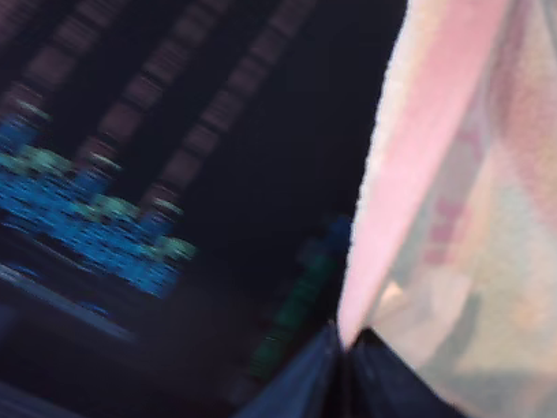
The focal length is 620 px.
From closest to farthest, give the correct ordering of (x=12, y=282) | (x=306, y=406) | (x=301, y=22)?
1. (x=306, y=406)
2. (x=12, y=282)
3. (x=301, y=22)

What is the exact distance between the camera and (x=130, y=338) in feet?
0.925

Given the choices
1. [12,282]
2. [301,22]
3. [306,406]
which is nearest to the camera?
[306,406]

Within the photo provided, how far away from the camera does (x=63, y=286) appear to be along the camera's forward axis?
268 mm

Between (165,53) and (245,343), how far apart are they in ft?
0.460

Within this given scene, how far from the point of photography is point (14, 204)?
0.257 m

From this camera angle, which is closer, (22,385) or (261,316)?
(22,385)

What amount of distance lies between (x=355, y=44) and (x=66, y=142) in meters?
0.148

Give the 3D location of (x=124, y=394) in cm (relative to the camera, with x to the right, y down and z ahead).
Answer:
(-6.8, 8.3, 28.4)

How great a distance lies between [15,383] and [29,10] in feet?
0.491

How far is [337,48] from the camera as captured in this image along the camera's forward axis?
30.9cm

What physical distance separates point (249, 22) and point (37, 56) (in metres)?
0.093

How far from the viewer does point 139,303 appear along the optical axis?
282 millimetres

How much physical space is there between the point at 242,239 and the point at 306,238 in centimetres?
3.5

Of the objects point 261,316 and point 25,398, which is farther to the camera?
point 261,316

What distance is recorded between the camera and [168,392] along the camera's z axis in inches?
11.46

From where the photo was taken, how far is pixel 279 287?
309 millimetres

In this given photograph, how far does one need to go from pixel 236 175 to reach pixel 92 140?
0.214 feet

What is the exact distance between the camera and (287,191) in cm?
30.3

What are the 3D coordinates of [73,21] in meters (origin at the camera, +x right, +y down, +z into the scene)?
(-0.083, -0.076, 0.259)

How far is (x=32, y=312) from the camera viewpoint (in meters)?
0.264

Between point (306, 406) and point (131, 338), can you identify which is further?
point (131, 338)

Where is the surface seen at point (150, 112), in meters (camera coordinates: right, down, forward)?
(-0.056, -0.042, 0.276)
